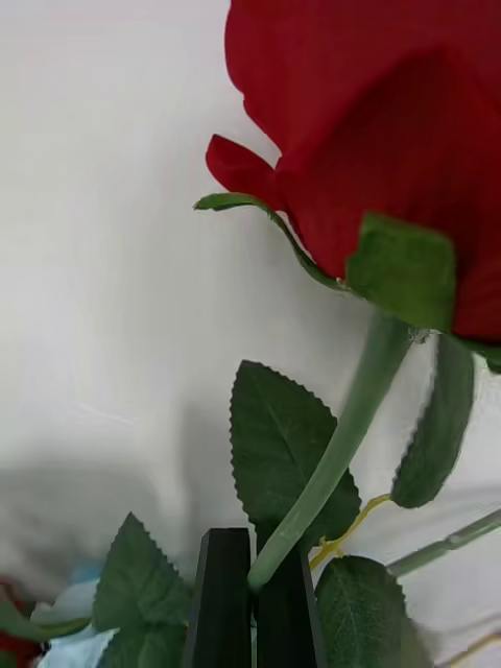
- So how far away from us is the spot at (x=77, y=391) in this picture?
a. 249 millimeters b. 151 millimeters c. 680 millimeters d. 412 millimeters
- b.
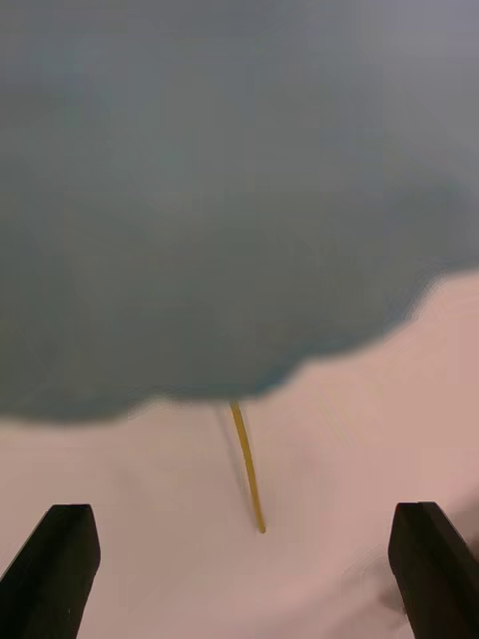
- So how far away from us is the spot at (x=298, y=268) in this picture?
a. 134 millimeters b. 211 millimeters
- a.
